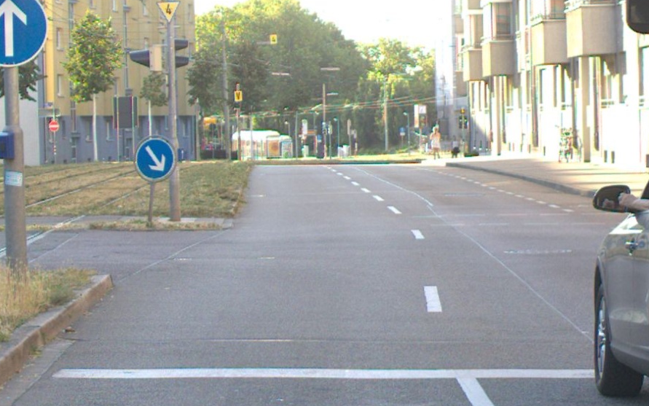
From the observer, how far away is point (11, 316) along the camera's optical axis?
18541 mm

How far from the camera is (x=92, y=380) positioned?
15.2 meters

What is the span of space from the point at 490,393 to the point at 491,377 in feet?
2.53

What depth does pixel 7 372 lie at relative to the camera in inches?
571

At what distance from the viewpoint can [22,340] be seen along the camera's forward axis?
53.2ft

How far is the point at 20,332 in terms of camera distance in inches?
660

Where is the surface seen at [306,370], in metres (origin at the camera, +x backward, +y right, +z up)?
(-15.87, -0.11, -1.05)

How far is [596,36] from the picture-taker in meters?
67.1

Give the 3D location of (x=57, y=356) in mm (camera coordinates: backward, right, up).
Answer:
(-16480, -1763, -1001)

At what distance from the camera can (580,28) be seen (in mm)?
74797

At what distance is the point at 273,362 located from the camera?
16.4 m

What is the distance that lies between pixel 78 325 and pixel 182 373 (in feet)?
9.94

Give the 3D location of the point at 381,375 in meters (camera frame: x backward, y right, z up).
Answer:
(-15.58, 0.35, -1.07)

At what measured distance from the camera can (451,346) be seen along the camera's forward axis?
17566 mm
